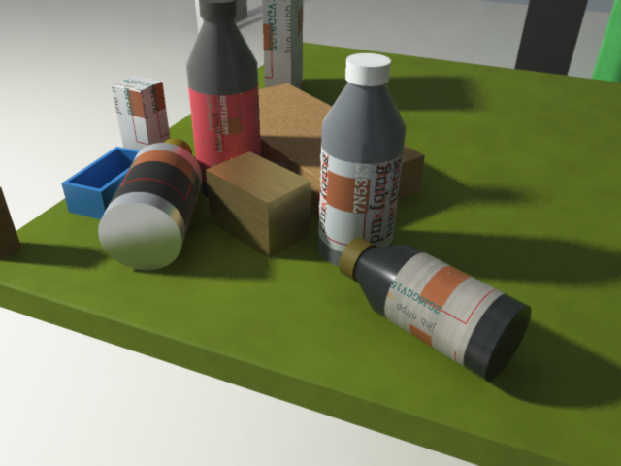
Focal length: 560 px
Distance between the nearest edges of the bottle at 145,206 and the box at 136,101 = 0.017 m
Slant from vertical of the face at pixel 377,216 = 0°
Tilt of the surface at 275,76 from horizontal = 90°
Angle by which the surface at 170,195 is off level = 42°
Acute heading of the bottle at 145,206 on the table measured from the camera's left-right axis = 90°
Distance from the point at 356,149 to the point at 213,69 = 0.153 m
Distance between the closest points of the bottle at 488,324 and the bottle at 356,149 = 0.007 m
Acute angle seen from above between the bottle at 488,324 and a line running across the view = 44°
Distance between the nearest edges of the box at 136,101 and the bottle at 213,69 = 0.049 m
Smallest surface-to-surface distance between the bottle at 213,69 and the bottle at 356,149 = 0.092 m
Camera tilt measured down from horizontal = 34°
